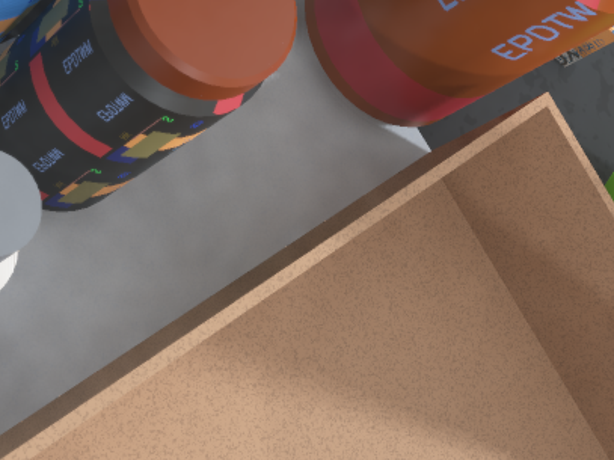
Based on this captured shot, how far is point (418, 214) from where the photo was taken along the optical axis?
1.918ft

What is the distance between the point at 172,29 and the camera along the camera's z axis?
0.389 meters

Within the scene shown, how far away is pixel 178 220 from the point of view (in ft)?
1.716

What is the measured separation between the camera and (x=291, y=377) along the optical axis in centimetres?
52.8

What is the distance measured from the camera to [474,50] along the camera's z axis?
524 mm

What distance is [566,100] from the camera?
658mm

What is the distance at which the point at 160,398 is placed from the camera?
0.495 metres

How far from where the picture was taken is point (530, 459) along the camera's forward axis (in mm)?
581

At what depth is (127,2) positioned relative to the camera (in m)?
0.386
